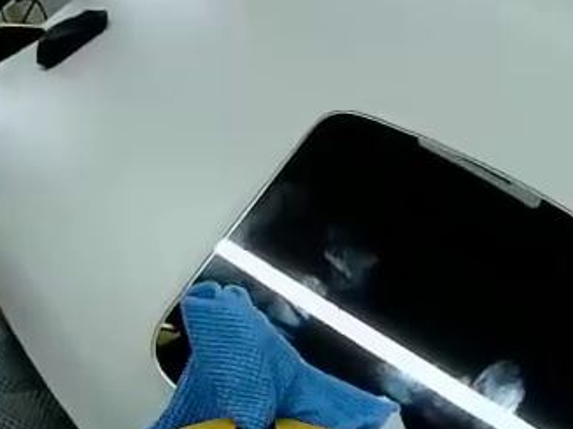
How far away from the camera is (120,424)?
13.2 centimetres

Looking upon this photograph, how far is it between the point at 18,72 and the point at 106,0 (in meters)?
0.17

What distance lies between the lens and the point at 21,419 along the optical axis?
5.39 inches

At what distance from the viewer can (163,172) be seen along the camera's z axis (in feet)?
0.67

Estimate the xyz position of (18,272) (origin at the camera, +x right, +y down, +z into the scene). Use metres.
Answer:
(-0.173, 0.034, 0.192)

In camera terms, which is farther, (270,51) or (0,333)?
(270,51)

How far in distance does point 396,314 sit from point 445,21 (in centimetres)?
23.1

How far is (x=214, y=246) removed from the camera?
17.2 cm

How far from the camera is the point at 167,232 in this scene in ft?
0.60

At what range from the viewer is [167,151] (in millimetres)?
214

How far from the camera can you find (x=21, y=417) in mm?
138

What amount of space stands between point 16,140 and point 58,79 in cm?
8.9

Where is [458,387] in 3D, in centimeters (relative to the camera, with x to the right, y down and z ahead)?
(6.7, 6.2, 11.6)

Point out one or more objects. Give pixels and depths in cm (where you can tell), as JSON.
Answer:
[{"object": "mirror", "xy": [481, 338]}, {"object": "blue cleaning cloth", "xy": [251, 365], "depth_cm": 9.6}]

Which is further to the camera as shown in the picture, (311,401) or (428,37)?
(428,37)

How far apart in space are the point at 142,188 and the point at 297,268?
0.11 m

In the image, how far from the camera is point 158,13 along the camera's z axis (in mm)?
346

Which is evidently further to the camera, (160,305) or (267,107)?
(267,107)
